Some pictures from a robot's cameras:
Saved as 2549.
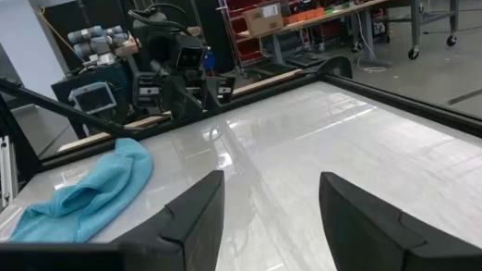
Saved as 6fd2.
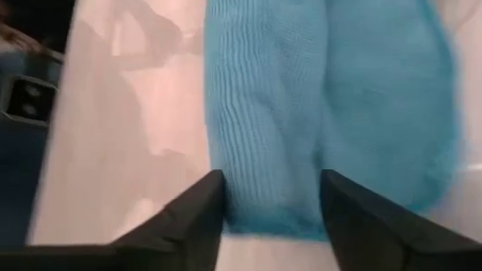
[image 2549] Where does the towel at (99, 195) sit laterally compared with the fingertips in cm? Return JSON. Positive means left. {"left_cm": 23.6}
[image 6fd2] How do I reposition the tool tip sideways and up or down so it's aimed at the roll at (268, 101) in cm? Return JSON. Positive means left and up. {"left_cm": 0.2, "up_cm": 2.6}
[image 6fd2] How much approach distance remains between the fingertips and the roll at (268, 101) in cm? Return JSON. {"value_cm": 1.5}
